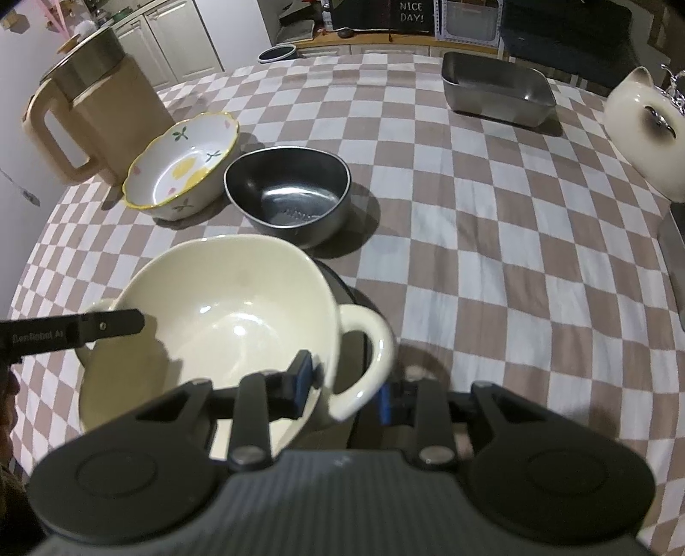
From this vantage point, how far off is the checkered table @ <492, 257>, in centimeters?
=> It's 23.3cm away.
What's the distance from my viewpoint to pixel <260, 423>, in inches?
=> I'd estimate 2.7in.
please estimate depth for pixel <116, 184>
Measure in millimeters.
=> Close to 357mm.
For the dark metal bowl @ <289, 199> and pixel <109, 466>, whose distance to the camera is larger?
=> The dark metal bowl @ <289, 199> is the farther one.
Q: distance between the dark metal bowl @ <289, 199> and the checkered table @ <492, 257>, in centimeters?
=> I'd say 18.4cm.
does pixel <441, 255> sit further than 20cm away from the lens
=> yes
